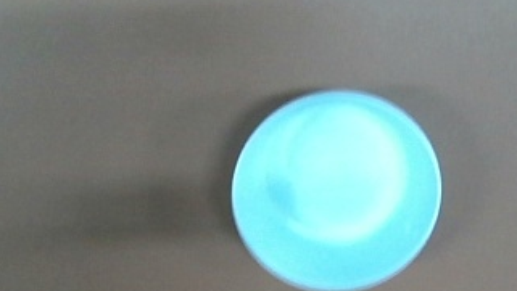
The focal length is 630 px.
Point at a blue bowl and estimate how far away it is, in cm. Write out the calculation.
Location: (335, 190)
Edges: (232, 191), (440, 191)
Apparent size = 440 - 232 = 208 px
Physical size ≈ 12.5 cm
Depth = focal length · physical size / apparent size = 630 · 12.5 / 208 = 37.9 cm
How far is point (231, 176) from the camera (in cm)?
40.1
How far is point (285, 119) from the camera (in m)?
0.372
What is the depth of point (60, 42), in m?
0.373
